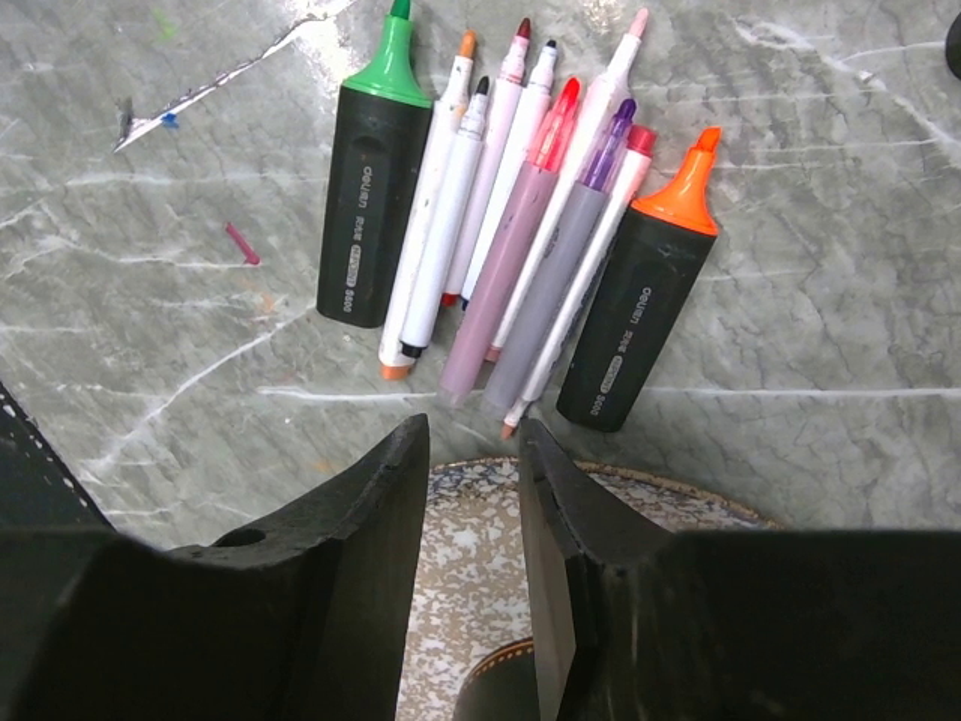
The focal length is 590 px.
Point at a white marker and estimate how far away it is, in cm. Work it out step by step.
Pixel: (466, 153)
Edges: (410, 356), (485, 77)
Span in pixels = √((485 − 410)² + (356 − 77)²) = 289 px
Real span ≈ 8.7 cm
Distance from the camera = focal length × real span / span in pixels = 590 × 8.7 / 289 = 17.8 cm
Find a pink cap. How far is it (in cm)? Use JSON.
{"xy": [641, 138], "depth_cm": 16.8}
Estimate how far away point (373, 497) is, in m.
0.094
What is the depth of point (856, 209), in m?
0.178
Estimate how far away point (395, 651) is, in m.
0.112
